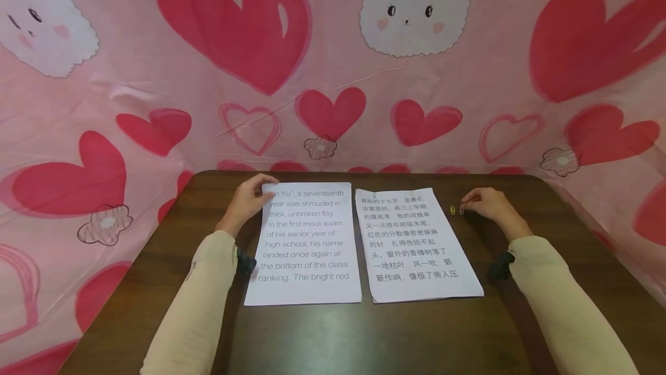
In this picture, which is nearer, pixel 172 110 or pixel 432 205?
pixel 172 110

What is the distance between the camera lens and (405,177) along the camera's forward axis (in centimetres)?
70.0

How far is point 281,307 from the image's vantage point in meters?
0.434

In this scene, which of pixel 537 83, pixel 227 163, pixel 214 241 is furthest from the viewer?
pixel 227 163

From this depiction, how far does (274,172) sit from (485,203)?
0.548 meters

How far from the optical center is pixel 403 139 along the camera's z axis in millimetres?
612

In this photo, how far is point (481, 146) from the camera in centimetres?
61.6

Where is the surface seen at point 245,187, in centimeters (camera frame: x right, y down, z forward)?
(-18.1, 0.2, 49.5)

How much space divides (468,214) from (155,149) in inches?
30.69

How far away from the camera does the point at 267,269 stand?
0.482m

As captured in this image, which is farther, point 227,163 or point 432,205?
point 227,163

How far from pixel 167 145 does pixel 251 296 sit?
445 millimetres

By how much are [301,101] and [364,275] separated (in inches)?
16.82

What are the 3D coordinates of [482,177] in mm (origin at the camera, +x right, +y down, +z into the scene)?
(434, -28, 707)

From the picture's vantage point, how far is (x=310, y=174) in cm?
71.3

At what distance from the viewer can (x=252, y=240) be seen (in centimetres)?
53.3

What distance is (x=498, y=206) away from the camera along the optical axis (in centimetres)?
47.9

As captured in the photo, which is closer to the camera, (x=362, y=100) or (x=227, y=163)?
(x=362, y=100)

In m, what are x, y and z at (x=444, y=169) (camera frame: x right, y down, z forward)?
(0.315, -0.054, 0.685)

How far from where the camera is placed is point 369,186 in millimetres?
661

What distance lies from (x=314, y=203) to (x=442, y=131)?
362 millimetres

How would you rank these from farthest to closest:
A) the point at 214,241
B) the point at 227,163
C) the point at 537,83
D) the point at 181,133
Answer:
1. the point at 227,163
2. the point at 181,133
3. the point at 537,83
4. the point at 214,241

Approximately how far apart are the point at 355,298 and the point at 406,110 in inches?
17.82
